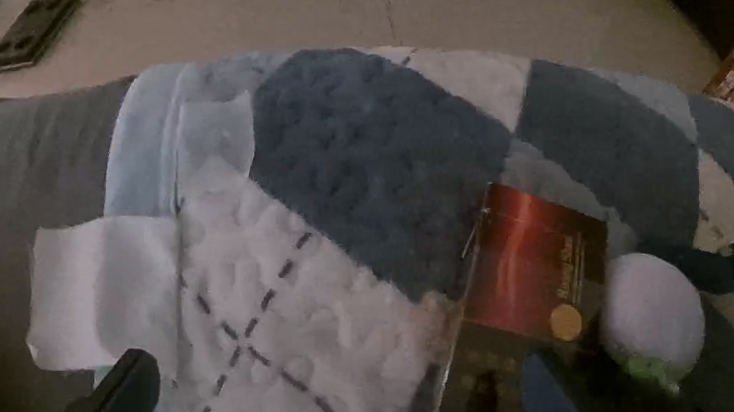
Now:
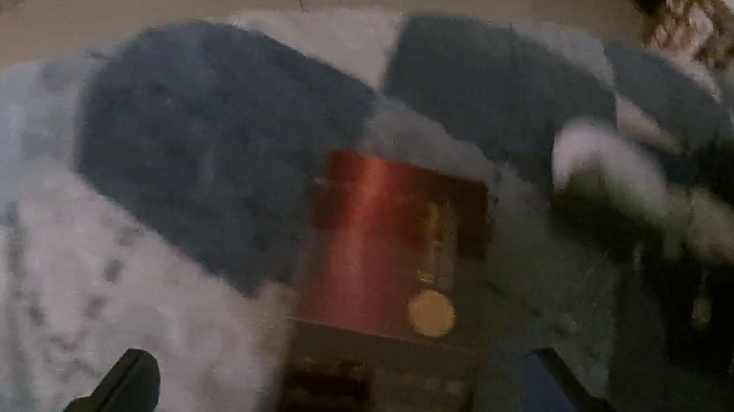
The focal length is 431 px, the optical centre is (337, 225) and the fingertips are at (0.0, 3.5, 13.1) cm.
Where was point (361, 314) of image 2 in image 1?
[514, 318]
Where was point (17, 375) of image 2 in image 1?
[179, 357]
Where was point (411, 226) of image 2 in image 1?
[552, 252]
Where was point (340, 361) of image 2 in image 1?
[495, 357]
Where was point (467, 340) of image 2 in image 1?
[590, 345]
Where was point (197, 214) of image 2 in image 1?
[367, 227]
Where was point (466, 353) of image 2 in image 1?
[591, 356]
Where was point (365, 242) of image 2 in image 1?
[517, 261]
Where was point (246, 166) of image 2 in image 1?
[409, 190]
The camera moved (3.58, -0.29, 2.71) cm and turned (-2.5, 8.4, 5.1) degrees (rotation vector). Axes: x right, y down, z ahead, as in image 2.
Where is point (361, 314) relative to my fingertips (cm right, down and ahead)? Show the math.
In image 1: (514, 318)
Lens distortion: too large to triangulate
Depth by eye ≈ 11.6 cm
Right of the camera = (x - centre x) × depth / focal length = (361 - 337) × 11.6 / 431 = 0.6 cm
Down from the camera = (y - centre y) × depth / focal length = (314 - 225) × 11.6 / 431 = 2.4 cm
From the fingertips = (right, down, depth) - fingertips = (0.6, 2.4, 11.6) - (0.0, 3.5, 13.1) = (0.6, -1.1, -1.5) cm
Between the fingers? maybe
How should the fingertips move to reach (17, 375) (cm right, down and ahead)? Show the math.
In image 1: (179, 357)
Lens distortion: too large to triangulate
Depth by eye ≈ 11.4 cm
Right of the camera ≈ -11.4 cm
Down from the camera ≈ 5.3 cm
From the fingertips = (right, down, depth) - fingertips = (-11.4, 5.3, 11.4) - (0.0, 3.5, 13.1) = (-11.4, 1.8, -1.7) cm
Between the fingers? no
